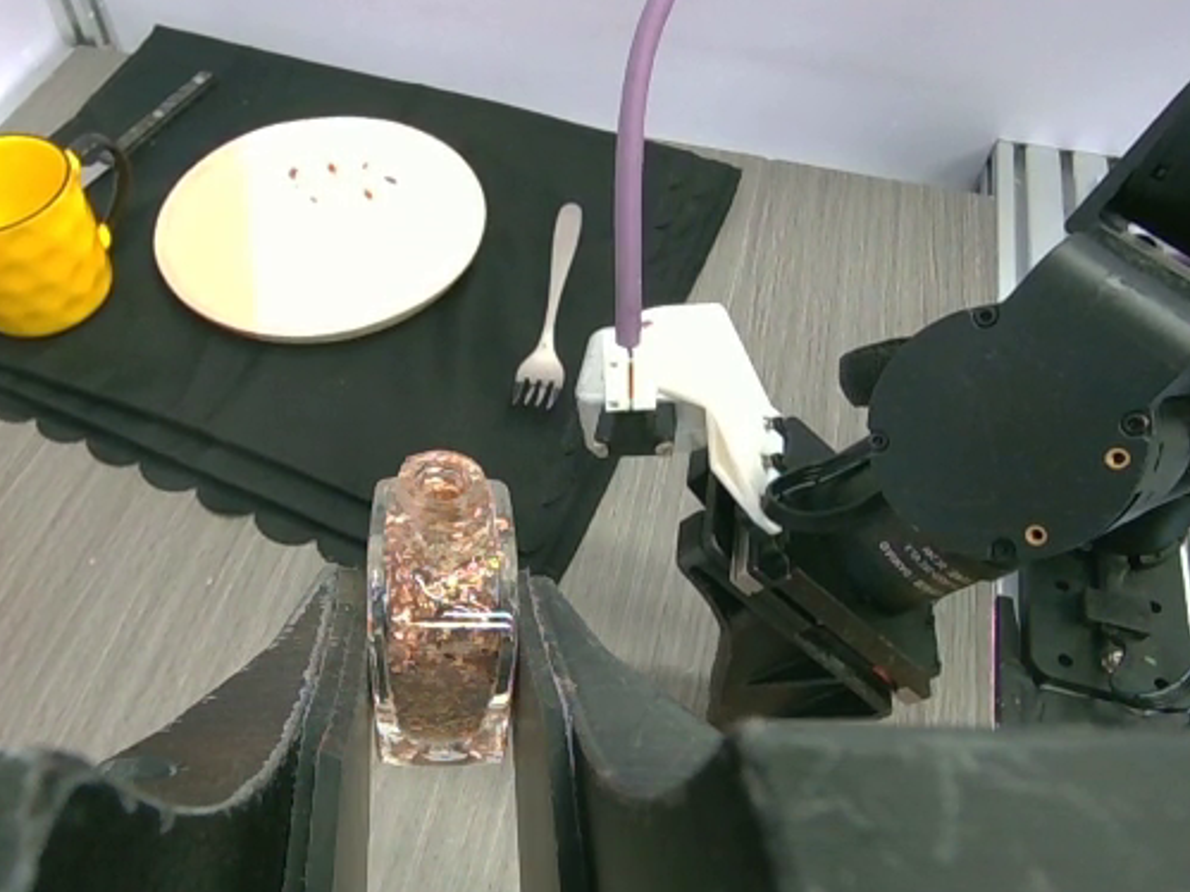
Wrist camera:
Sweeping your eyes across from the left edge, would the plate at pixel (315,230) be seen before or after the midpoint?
before

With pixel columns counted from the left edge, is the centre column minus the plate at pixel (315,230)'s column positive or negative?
positive

